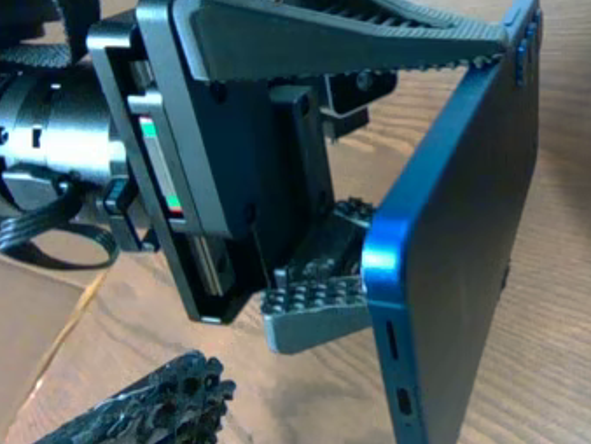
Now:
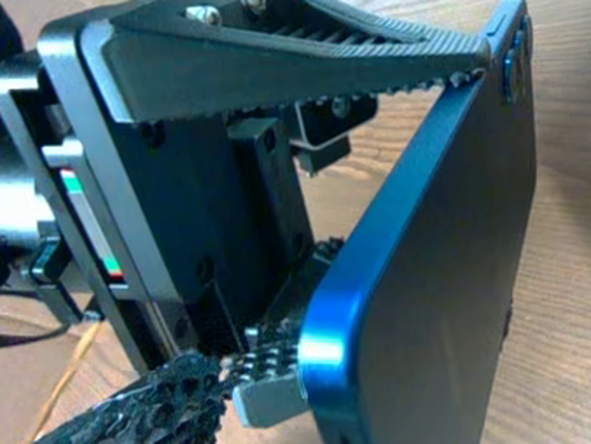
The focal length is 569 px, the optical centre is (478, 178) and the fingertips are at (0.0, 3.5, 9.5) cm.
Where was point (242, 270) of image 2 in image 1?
[275, 218]
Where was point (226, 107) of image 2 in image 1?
[285, 73]
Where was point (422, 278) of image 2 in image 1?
[449, 221]
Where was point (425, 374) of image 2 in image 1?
[446, 296]
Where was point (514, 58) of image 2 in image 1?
[527, 47]
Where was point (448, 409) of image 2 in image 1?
[458, 333]
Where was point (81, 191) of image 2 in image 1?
[155, 136]
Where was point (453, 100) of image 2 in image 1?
[475, 80]
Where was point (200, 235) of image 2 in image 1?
[248, 182]
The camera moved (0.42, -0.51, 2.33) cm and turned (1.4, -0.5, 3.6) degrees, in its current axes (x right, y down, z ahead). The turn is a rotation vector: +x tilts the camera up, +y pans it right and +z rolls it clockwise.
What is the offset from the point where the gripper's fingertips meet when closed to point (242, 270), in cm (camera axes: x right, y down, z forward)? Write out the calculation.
Match in image 1: (275, 218)
Lens distortion: small
With the camera's turn undone = (275, 218) rotated by (-1.4, 0.5, -3.6) degrees = (283, 244)
Shift in x = 283 - 242 = 41 px
Pixels from centre = 283 - 478 = -195 px
Depth = (focal length * move right - pixels from centre * move ahead) / shift = (569 * 0.42 - (-195) * 2.33) / 41 = (238.98 - (-454.35)) / 41 = 693.33 / 41 = 16.9 cm
Right of the camera = (x - centre x) * depth / focal length = (242 - 478) * 16.9 / 569 = -7.0 cm
Down from the camera = (y - centre y) * depth / focal length = (270 - 178) * 16.9 / 569 = 2.7 cm
From the fingertips = (right, down, depth) - fingertips = (-7.0, 2.7, 16.9) - (0.0, 3.5, 9.5) = (-7.0, -0.8, 7.4) cm
Between the fingers? no
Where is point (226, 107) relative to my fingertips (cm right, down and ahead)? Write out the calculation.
Match in image 1: (285, 73)
Lens distortion: small
With the camera's turn undone = (285, 73) rotated by (-1.4, 0.5, -3.6) degrees = (286, 100)
Shift in x = 286 - 226 = 60 px
Pixels from centre = 286 - 478 = -192 px
Depth = (focal length * move right - pixels from centre * move ahead) / shift = (569 * 0.42 - (-192) * 2.33) / 60 = (238.98 - (-447.36)) / 60 = 686.34 / 60 = 11.4 cm
Right of the camera = (x - centre x) * depth / focal length = (226 - 478) * 11.4 / 569 = -5.0 cm
Down from the camera = (y - centre y) * depth / focal length = (107 - 178) * 11.4 / 569 = -1.4 cm
From the fingertips = (right, down, depth) - fingertips = (-5.0, -1.4, 11.4) - (0.0, 3.5, 9.5) = (-5.0, -4.9, 1.9) cm
Between the fingers? no
